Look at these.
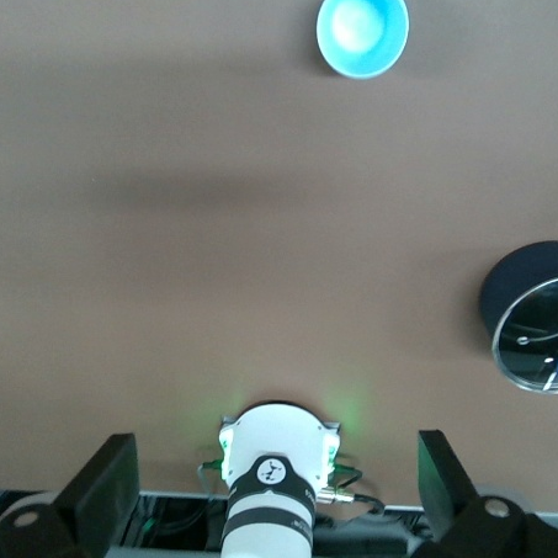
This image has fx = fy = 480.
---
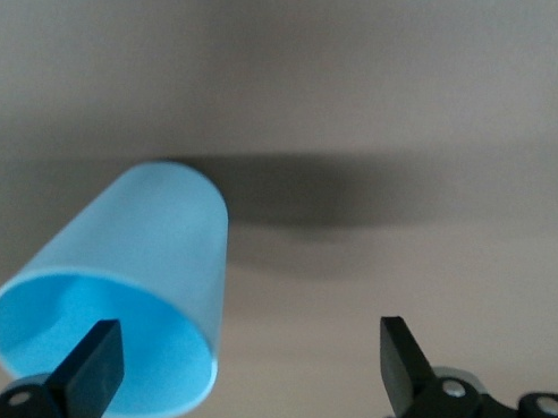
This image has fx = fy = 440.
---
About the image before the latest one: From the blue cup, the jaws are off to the left as seen in the photo.
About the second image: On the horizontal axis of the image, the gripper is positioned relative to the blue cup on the right.
